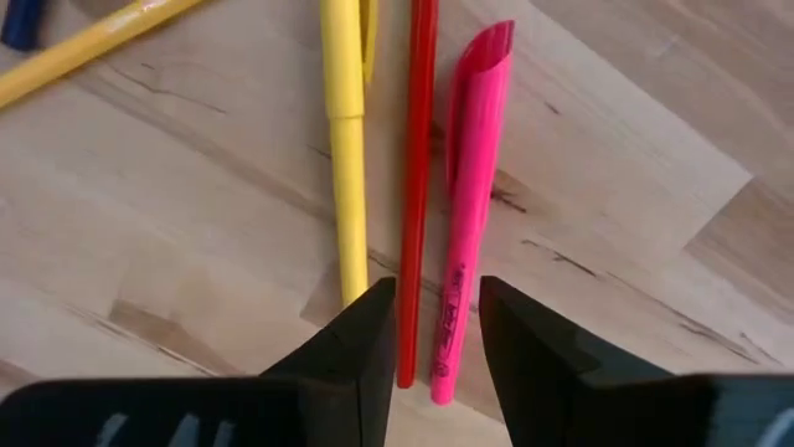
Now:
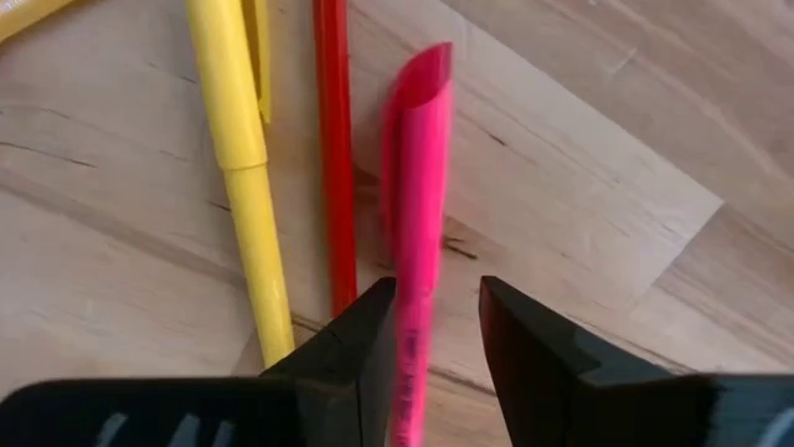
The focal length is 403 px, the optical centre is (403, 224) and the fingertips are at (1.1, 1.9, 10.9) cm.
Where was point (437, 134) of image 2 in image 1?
[496, 98]
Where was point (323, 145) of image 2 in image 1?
[408, 104]
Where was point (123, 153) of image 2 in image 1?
[251, 103]
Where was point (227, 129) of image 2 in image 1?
[338, 84]
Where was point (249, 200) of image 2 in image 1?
[346, 146]
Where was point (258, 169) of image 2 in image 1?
[356, 120]
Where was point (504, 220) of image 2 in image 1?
[552, 179]
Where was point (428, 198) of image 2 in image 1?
[484, 154]
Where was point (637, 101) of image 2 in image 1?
[677, 81]
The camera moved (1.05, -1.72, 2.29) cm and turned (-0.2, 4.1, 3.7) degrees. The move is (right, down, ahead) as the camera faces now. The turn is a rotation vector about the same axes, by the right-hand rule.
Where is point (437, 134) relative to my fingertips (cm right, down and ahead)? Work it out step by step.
Same point in image 1: (496, 98)
Lens distortion: small
With the camera's turn undone = (496, 98) rotated by (0.2, -4.1, -3.7) degrees = (458, 93)
Shift in y = 93 - 134 = -41 px
Pixels from centre = 93 - 224 = -131 px
Depth = (focal length · move down - pixels from centre · move ahead) / shift = (403 · (-1.72) - (-131) · 2.29) / (-41) = (-693.16 - (-299.99)) / (-41) = -393.17 / (-41) = 9.6 cm
Right of the camera = (x - centre x) · depth / focal length = (437 - 403) · 9.6 / 403 = 0.8 cm
Down from the camera = (y - centre y) · depth / focal length = (134 - 224) · 9.6 / 403 = -2.1 cm
Offset = (right, down, depth) - fingertips = (0.8, -2.1, 9.6) - (1.1, 1.9, 10.9) = (-0.3, -4.0, -1.3) cm
Between the fingers? no
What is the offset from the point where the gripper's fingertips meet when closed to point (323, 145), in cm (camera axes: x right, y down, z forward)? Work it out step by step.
Same point in image 1: (408, 104)
Lens distortion: small
With the camera's turn undone = (408, 104) rotated by (0.2, -4.1, -3.7) degrees = (371, 103)
Shift in x = 371 - 323 = 48 px
Pixels from centre = 371 - 403 = -32 px
Depth = (focal length · move right - pixels from centre · move ahead) / shift = (403 · 1.05 - (-32) · 2.29) / 48 = (423.15 - (-73.28)) / 48 = 496.43 / 48 = 10.3 cm
Right of the camera = (x - centre x) · depth / focal length = (323 - 403) · 10.3 / 403 = -2.0 cm
Down from the camera = (y - centre y) · depth / focal length = (145 - 224) · 10.3 / 403 = -2.0 cm
Offset = (right, down, depth) - fingertips = (-2.0, -2.0, 10.3) - (1.1, 1.9, 10.9) = (-3.1, -3.9, -0.6) cm
Between the fingers? no
